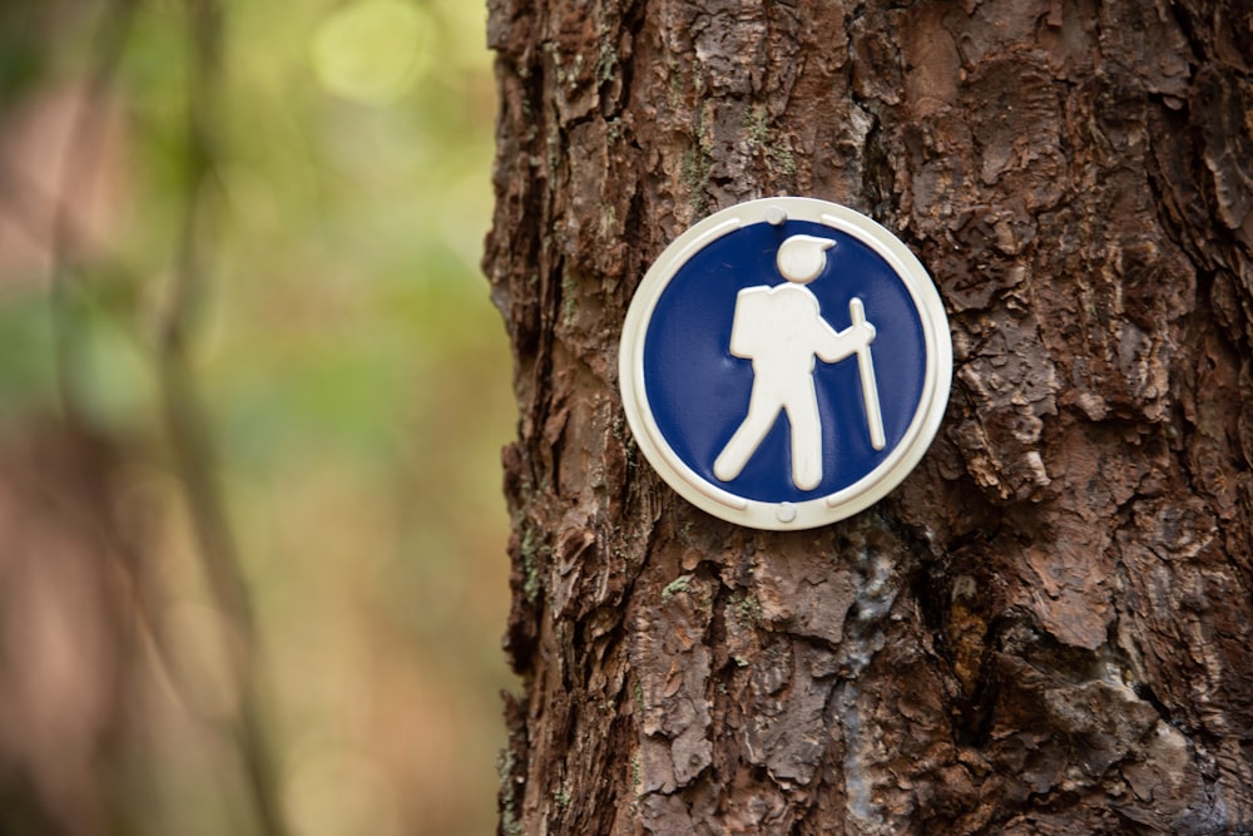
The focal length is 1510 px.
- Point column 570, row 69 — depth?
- approx. 441 millimetres
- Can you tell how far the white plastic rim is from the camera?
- approx. 398 millimetres
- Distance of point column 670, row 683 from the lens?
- approx. 411 millimetres
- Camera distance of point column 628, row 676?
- approx. 418 millimetres
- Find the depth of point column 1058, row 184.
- approx. 411 millimetres
